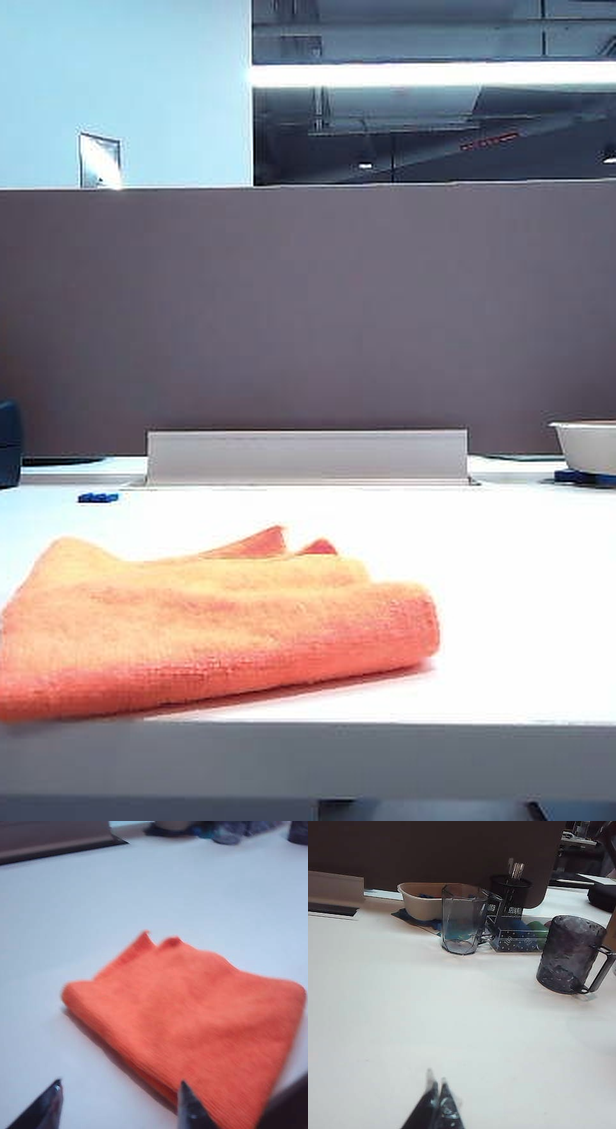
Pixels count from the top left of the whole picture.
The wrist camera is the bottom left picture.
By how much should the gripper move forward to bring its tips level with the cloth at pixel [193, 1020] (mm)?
125 mm.
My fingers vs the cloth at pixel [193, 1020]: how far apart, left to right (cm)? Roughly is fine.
Right: 5 cm.
